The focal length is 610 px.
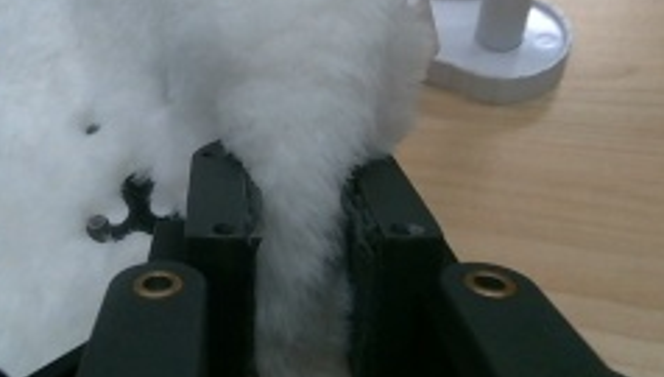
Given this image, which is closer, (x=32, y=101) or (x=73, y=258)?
(x=73, y=258)

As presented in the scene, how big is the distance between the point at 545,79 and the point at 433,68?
4.6cm

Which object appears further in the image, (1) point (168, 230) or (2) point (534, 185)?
(2) point (534, 185)

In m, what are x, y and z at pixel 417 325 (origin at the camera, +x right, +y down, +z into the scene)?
(0.011, 0.018, 0.082)

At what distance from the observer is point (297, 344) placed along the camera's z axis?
0.090 metres

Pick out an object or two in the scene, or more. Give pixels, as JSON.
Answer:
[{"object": "plush toy", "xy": [207, 57]}]

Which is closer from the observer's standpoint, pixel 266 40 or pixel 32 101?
pixel 266 40

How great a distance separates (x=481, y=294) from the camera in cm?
7.3

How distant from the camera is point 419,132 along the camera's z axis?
0.265 metres

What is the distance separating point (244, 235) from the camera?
0.076 m

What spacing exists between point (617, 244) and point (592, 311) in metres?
0.029

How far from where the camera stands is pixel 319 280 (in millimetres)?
90

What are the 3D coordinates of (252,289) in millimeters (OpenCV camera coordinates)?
(-11, 13, 80)

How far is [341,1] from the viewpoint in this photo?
98 mm

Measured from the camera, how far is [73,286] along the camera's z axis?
115mm

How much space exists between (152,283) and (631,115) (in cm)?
24.5

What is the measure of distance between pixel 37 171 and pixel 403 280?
90 millimetres

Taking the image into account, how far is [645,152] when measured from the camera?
25.5 centimetres
